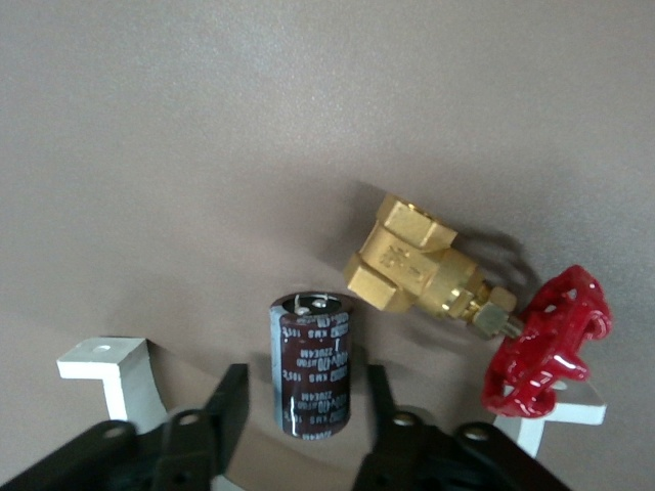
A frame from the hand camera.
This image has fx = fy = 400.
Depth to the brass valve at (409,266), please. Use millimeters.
127 mm

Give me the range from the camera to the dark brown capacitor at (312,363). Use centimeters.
13.2 cm

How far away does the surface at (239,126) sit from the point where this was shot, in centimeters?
14.6 cm

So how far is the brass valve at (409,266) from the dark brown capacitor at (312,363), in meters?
0.046 m

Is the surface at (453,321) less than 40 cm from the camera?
yes

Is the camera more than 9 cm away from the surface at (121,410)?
yes

